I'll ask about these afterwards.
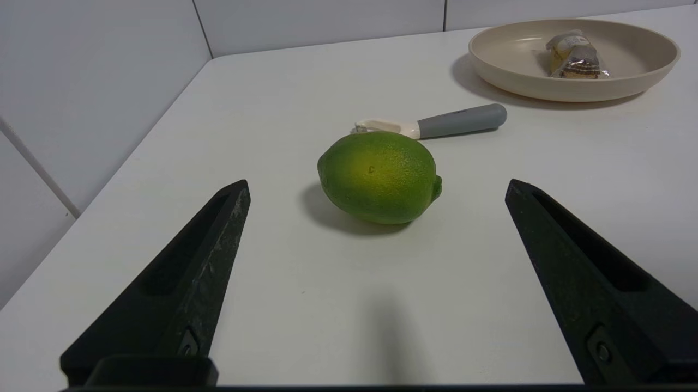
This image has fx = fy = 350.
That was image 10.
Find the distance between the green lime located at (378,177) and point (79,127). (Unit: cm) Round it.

29

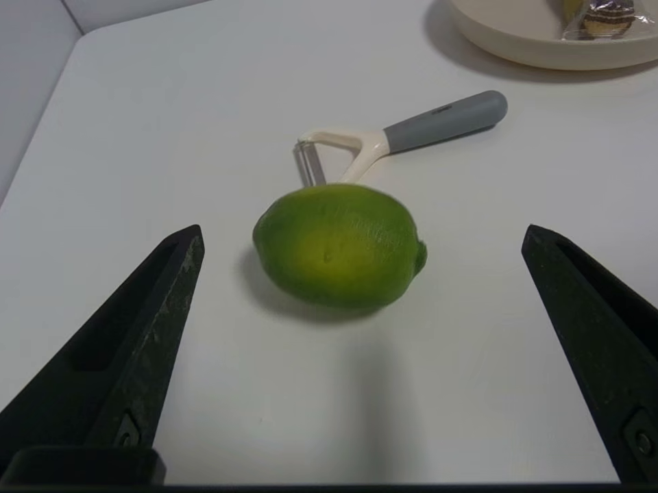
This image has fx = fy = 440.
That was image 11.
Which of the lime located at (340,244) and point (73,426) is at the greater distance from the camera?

lime located at (340,244)

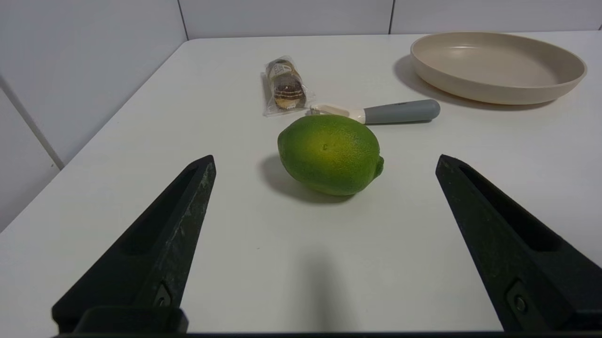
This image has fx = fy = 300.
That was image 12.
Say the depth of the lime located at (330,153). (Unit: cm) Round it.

22

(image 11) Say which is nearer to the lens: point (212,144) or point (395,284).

point (395,284)

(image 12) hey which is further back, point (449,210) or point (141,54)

point (141,54)

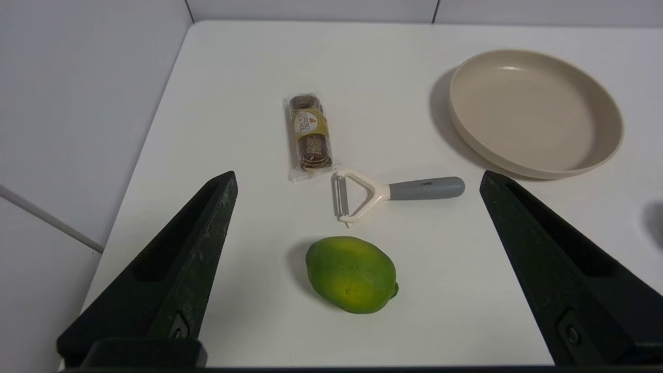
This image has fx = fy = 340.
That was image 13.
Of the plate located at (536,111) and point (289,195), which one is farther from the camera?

plate located at (536,111)

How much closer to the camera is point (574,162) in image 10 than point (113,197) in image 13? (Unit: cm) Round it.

9

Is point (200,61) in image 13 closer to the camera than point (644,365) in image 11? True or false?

False.

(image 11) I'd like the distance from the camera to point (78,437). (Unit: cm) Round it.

6

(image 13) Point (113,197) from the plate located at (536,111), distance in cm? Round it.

54

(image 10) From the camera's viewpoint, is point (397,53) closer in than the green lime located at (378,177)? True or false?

False.

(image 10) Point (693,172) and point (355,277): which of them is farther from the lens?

point (693,172)

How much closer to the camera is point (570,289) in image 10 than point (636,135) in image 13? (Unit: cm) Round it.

34

